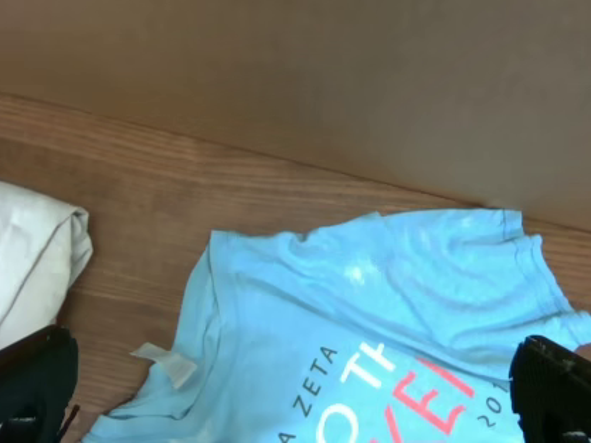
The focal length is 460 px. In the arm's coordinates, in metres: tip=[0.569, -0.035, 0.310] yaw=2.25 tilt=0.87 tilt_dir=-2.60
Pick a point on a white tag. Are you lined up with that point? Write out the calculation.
White tag: pixel (177, 365)
Going straight down, the gripper lands at: (236, 374)
Error right in the image: about -0.048 m
Error up in the image: about 0.006 m
Image right, in the arm's axes = (cos(yaw), sin(yaw)) = (cos(2.25), sin(2.25)) = (-0.628, 0.778)
Image up, in the arm's axes = (-sin(yaw), cos(yaw)) = (-0.778, -0.628)
Move = error right * image right + error up * image up = -0.048 * (-0.628, 0.778) + 0.006 * (-0.778, -0.628) = (0.025, -0.041) m
Goal = tip + move = (0.569, -0.035) + (0.025, -0.041) = (0.594, -0.076) m
Length of the move = sqrt(0.025^2 + (-0.041)^2) = 0.048 m
Lined up (within 0.02 m)? 0.048 >= 0.02, so no
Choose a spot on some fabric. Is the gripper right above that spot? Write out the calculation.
Fabric: pixel (357, 321)
Going straight down, the gripper lands at: (236, 374)
Error right in the image: about 0.104 m
Error up in the image: about 0.045 m
Image right, in the arm's axes = (cos(yaw), sin(yaw)) = (cos(2.25), sin(2.25)) = (-0.628, 0.778)
Image up, in the arm's axes = (-sin(yaw), cos(yaw)) = (-0.778, -0.628)
Move = error right * image right + error up * image up = 0.104 * (-0.628, 0.778) + 0.045 * (-0.778, -0.628) = (-0.100, 0.053) m
Goal = tip + move = (0.569, -0.035) + (-0.100, 0.053) = (0.469, 0.018) m
Length of the move = sqrt((-0.100)^2 + 0.053^2) = 0.113 m
Lined up (within 0.02 m)? 0.113 >= 0.02, so no
